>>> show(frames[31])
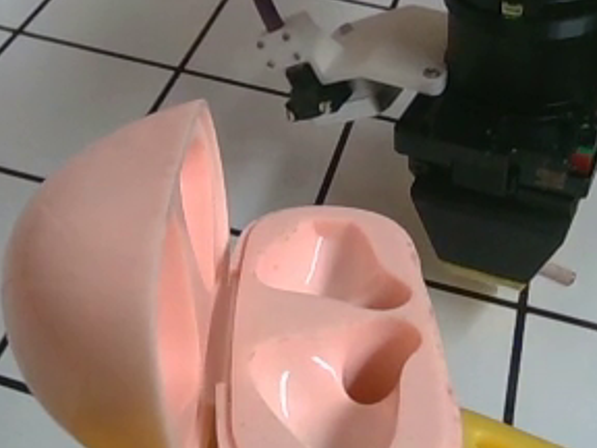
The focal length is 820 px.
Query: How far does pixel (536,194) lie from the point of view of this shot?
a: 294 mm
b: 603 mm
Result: a
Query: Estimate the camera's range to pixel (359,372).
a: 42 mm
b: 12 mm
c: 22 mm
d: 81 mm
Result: d
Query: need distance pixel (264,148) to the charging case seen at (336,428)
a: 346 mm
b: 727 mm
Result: a
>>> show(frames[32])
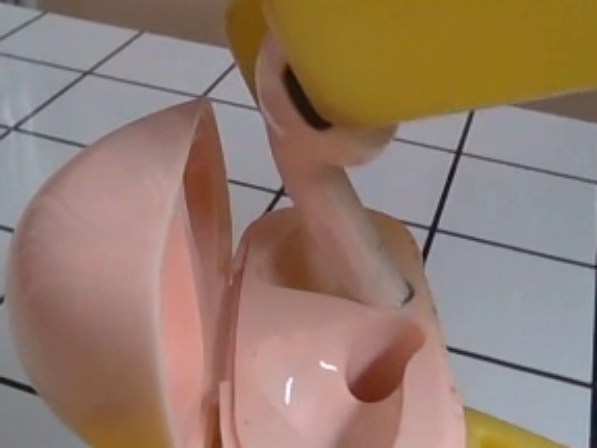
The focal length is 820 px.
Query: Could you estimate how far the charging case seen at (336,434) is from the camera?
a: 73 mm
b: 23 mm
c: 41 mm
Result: a
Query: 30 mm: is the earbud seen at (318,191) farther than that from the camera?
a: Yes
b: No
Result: a
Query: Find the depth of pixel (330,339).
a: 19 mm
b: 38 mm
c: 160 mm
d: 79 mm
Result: d
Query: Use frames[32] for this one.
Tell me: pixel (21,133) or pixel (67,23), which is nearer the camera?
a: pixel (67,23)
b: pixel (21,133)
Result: b
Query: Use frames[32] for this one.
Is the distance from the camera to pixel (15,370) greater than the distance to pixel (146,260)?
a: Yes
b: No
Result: a
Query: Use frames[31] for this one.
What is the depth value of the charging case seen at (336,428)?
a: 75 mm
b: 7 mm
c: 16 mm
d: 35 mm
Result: a
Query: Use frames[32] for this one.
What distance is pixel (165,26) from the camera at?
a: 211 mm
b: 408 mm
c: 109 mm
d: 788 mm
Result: d
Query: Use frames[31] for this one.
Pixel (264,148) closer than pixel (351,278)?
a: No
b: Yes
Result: a
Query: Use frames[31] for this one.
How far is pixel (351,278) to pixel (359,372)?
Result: 15 mm.
